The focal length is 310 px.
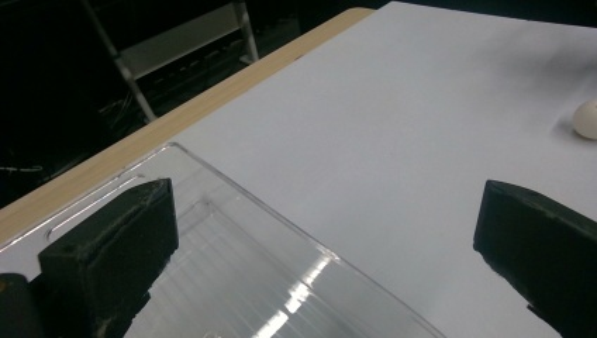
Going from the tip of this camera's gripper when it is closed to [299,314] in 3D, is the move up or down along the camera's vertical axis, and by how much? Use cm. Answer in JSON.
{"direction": "down", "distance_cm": 10.1}

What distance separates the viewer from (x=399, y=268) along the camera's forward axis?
239 mm

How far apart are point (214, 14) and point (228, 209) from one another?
70.73 inches

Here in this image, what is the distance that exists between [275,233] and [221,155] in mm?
132

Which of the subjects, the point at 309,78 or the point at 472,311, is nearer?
the point at 472,311

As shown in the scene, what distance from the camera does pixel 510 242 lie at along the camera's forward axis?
0.076 metres

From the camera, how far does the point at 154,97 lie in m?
1.845

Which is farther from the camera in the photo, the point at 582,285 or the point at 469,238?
the point at 469,238

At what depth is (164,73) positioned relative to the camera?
1894mm

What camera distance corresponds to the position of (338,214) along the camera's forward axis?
0.282 meters

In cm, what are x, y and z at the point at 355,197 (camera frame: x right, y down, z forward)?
(5.6, 2.8, 29.3)

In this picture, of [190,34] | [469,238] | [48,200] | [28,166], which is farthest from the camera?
[190,34]

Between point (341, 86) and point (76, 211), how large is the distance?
358 mm

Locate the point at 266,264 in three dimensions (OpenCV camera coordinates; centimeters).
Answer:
(-2.5, 8.0, 25.6)

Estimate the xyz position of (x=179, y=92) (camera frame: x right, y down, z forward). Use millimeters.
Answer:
(-716, -464, 1853)

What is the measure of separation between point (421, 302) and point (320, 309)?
7.4 cm

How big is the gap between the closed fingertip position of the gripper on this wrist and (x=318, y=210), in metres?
0.179

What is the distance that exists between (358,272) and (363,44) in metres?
0.403

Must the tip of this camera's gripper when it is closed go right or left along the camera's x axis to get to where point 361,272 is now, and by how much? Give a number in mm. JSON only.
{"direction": "right", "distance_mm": 40}

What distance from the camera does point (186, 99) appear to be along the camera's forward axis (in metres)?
1.780

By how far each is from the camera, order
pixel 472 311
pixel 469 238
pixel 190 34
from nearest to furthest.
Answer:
pixel 472 311 → pixel 469 238 → pixel 190 34

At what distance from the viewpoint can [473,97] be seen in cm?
37.4

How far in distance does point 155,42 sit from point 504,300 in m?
1.874

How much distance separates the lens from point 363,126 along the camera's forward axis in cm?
36.5

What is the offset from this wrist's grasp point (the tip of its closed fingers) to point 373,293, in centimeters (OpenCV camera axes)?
(4.7, 8.8, 11.6)

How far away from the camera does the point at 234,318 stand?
228 millimetres

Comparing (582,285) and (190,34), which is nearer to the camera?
(582,285)
